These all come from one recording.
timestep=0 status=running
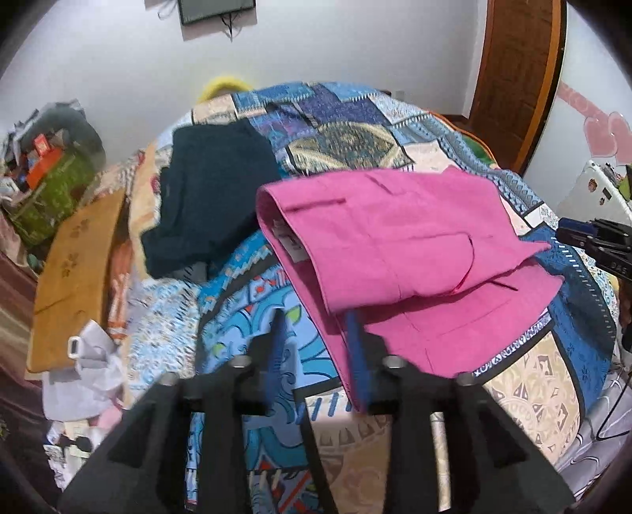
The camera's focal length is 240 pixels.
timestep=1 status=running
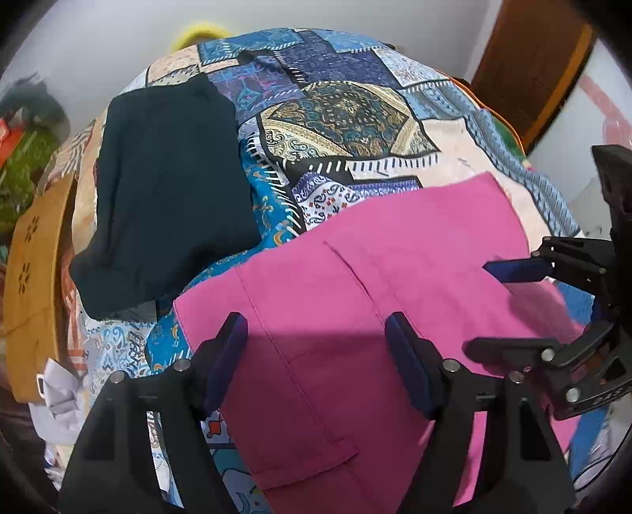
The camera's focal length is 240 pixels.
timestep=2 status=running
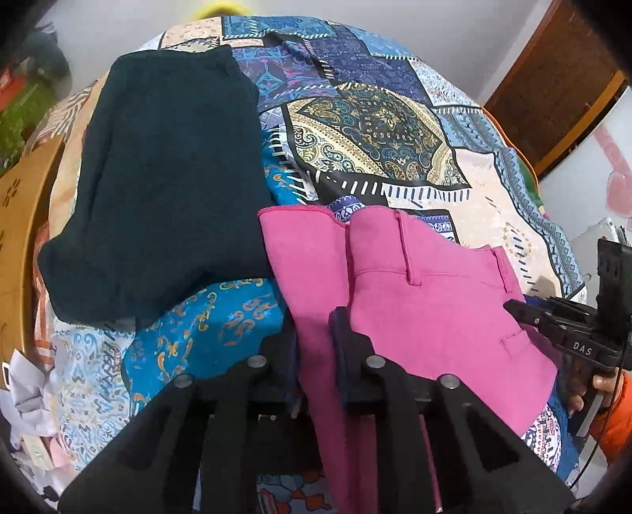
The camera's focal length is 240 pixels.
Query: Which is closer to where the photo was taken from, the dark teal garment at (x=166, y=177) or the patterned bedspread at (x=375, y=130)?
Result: The dark teal garment.
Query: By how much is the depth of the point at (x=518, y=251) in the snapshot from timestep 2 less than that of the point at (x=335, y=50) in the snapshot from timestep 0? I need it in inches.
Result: 35.6 in.
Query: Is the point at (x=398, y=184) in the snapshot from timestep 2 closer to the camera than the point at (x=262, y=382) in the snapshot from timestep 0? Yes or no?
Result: No.
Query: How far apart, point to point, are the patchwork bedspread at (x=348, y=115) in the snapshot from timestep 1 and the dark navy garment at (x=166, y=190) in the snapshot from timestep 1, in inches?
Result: 9.3 in.
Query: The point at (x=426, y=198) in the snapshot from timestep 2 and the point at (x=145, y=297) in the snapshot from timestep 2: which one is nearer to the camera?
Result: The point at (x=145, y=297) in the snapshot from timestep 2.
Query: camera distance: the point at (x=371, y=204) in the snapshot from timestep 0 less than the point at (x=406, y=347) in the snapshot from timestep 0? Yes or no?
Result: No.
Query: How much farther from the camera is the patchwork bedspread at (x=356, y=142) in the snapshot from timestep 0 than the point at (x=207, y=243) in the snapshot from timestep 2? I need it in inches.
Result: 11.2 in.
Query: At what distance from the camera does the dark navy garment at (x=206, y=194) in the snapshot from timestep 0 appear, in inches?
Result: 14.0 in.
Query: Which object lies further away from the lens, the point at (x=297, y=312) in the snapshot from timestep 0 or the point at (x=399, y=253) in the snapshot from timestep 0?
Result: The point at (x=297, y=312) in the snapshot from timestep 0.
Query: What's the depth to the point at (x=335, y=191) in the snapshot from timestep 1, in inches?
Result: 7.9 in.
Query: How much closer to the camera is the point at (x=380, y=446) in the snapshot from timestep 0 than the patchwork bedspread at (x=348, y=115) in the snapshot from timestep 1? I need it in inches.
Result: 7.0 in.
